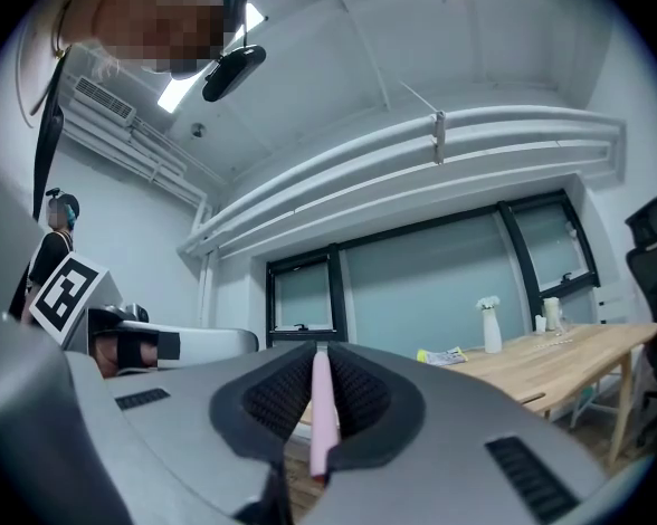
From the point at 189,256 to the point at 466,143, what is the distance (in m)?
3.108

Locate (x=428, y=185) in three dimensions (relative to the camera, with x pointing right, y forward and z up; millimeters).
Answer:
(788, 1152, 602)

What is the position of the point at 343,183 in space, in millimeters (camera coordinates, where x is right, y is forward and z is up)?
(109, 1141, 564)

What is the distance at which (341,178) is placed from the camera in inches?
43.19

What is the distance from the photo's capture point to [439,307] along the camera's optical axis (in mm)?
1158

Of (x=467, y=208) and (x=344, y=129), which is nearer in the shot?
(x=467, y=208)

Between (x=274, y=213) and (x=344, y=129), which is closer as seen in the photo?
(x=274, y=213)

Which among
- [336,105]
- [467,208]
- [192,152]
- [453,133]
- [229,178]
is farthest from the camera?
[229,178]

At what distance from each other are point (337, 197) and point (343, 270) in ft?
2.218

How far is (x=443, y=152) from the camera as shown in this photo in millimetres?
848

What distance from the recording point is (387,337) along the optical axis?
127.5 cm

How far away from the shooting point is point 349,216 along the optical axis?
1.365m

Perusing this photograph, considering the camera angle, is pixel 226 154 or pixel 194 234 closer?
pixel 194 234

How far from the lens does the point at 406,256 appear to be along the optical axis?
4.540ft

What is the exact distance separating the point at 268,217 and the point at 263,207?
0.101m

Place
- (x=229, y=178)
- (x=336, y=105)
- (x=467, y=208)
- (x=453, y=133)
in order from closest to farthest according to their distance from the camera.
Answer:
(x=453, y=133), (x=467, y=208), (x=336, y=105), (x=229, y=178)

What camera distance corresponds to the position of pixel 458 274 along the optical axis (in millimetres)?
1152

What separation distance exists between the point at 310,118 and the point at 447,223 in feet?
6.002

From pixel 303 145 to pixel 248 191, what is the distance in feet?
2.931

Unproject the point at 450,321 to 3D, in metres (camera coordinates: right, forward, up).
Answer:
(0.935, 1.093, -0.450)

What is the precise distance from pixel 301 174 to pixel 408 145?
0.726 meters

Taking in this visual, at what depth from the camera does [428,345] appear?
111.8cm

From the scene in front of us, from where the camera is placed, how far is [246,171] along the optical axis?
2.135m
